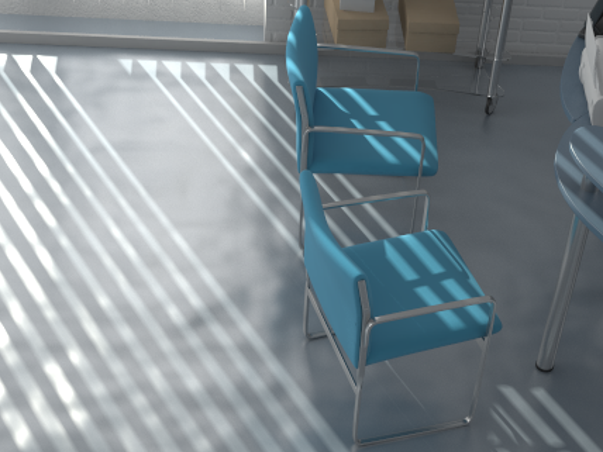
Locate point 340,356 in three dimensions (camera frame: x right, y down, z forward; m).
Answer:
(0.12, 0.40, 3.80)

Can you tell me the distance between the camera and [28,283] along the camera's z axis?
4.34 m

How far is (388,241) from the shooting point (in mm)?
3970

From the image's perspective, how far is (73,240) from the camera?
4.52m

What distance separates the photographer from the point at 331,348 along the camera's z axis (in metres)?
4.15

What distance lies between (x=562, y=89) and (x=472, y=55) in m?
1.06

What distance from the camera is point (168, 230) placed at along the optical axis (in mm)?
4593

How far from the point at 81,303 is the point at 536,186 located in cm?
183

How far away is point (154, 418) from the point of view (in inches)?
153

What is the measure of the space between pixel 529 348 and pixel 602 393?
0.99ft

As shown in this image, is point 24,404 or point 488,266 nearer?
point 24,404

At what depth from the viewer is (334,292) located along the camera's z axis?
3.61 metres

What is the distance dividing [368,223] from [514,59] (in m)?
1.37

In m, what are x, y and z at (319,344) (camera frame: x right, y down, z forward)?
(0.06, 0.39, 4.17)

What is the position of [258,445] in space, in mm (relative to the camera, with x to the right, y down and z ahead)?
(-132, 670, 3814)

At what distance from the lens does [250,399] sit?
396cm

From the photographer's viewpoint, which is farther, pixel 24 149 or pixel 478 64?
pixel 478 64

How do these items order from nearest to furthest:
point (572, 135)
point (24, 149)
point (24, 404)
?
point (572, 135) → point (24, 404) → point (24, 149)

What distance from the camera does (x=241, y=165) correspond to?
4916 mm

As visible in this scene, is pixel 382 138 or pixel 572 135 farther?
pixel 382 138

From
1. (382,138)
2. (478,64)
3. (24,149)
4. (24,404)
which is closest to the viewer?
(24,404)

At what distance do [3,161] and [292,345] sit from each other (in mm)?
1416

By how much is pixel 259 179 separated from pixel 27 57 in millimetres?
1221
